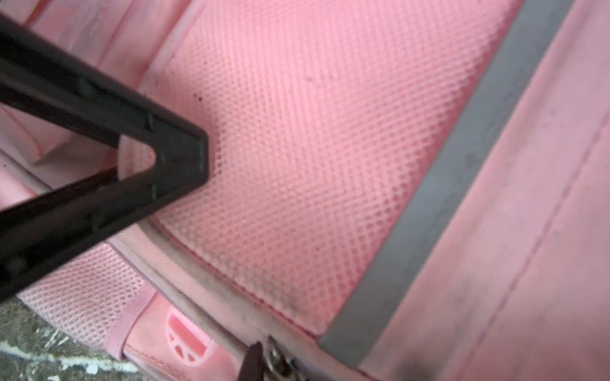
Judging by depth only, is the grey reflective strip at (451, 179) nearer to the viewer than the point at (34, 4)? yes
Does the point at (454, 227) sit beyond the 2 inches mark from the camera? yes
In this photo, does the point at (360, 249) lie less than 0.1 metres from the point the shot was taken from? yes
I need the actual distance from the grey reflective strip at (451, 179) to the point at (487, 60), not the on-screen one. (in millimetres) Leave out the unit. 34
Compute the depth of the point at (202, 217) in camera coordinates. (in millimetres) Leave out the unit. 84
